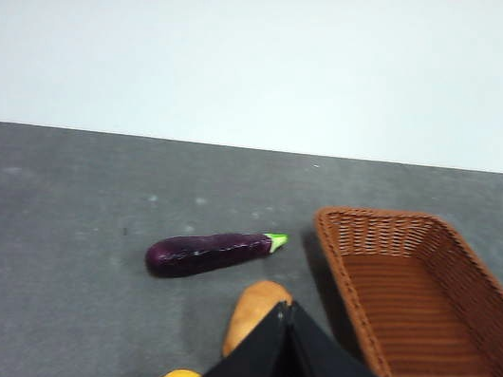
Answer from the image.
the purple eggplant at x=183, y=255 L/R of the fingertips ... left
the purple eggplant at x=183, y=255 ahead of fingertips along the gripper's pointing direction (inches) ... 12.1
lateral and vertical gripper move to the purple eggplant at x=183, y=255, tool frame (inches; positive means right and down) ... [-4.4, 4.6]
